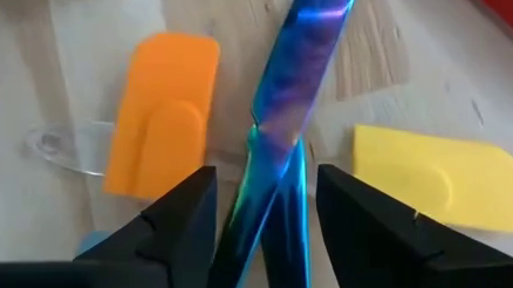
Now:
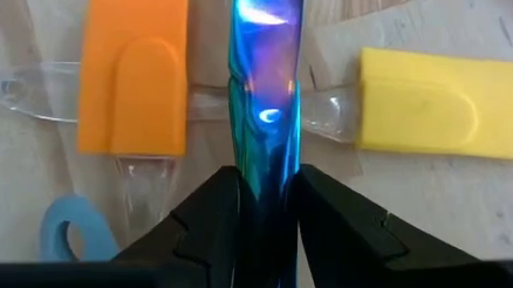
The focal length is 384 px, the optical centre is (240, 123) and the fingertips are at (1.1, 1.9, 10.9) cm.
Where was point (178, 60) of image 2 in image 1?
[201, 121]
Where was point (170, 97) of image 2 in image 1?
[191, 152]
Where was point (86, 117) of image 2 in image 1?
[115, 165]
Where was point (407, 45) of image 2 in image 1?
[393, 124]
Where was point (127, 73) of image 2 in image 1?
[155, 129]
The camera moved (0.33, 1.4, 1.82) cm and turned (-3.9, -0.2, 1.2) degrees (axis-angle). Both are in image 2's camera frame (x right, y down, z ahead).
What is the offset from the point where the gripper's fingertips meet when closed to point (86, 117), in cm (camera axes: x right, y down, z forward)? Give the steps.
Same point in image 1: (115, 165)
Lens distortion: small
Without the rotation = (115, 165) rotated by (3.9, 0.2, -1.2) degrees = (118, 141)
Parallax in x = 118 - 86 = 32 px
Pixels from centre = 118 - 240 = -122 px
Depth = (focal length * move right - pixels from centre * move ahead) / parallax = (384 * 0.33 - (-122) * 1.82) / 32 = (126.72 - (-222.04)) / 32 = 348.76 / 32 = 10.9 cm
Right of the camera = (x - centre x) * depth / focal length = (86 - 240) * 10.9 / 384 = -4.4 cm
Down from the camera = (y - centre y) * depth / focal length = (117 - 123) * 10.9 / 384 = -0.2 cm
From the fingertips = (right, down, depth) - fingertips = (-4.4, -0.2, 10.9) - (1.1, 1.9, 10.9) = (-5.5, -2.1, 0.0) cm
Would closing now pinch that exact spot? no
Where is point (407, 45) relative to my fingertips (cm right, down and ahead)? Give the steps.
Same point in image 1: (393, 124)
Lens distortion: small
Without the rotation = (393, 124) rotated by (3.9, 0.2, -1.2) degrees = (395, 95)
Parallax in y = 95 - 45 = 50 px
Pixels from centre = 95 - 123 = -28 px
Depth = (focal length * move down - pixels from centre * move ahead) / parallax = (384 * 1.4 - (-28) * 1.82) / 50 = (537.6 - (-50.96)) / 50 = 588.56 / 50 = 11.8 cm
Right of the camera = (x - centre x) * depth / focal length = (407 - 240) * 11.8 / 384 = 5.1 cm
Down from the camera = (y - centre y) * depth / focal length = (45 - 123) * 11.8 / 384 = -2.4 cm
From the fingertips = (right, down, depth) - fingertips = (5.1, -2.4, 11.8) - (1.1, 1.9, 10.9) = (4.0, -4.3, 0.9) cm
Would closing now pinch that exact spot? no
